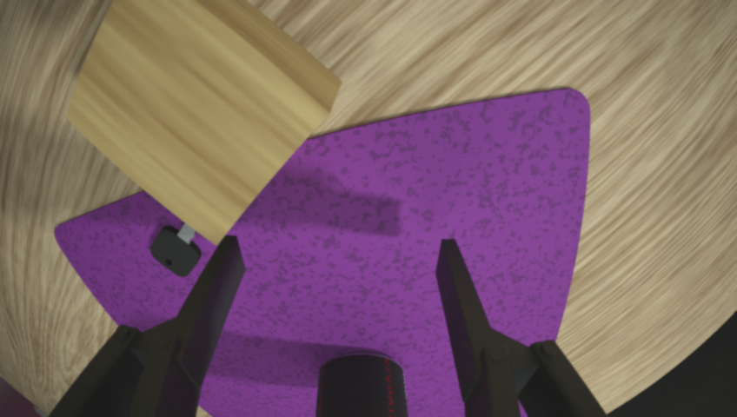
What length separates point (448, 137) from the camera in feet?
0.39

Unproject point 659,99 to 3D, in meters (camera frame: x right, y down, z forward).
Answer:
(0.139, -0.052, 0.108)

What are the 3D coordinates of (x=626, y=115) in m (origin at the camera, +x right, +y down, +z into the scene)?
(0.117, -0.042, 0.113)

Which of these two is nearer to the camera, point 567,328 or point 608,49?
point 608,49

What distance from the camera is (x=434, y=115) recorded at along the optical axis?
113mm

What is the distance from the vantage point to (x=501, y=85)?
0.11 m

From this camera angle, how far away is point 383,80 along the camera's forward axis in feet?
0.36

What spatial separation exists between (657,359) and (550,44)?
0.37 m

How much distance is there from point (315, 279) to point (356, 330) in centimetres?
4.2

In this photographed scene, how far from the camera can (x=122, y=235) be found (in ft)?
0.45

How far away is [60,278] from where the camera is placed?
0.16m

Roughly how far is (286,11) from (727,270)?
41.0 cm

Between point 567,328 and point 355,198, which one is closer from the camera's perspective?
point 355,198

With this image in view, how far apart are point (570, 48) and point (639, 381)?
0.41 meters

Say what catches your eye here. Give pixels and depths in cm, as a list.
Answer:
- key [176,249]: 13.6 cm
- block [199,102]: 6.3 cm

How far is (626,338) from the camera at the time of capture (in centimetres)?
20.4

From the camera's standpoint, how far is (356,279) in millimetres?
151

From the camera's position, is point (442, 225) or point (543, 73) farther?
point (442, 225)
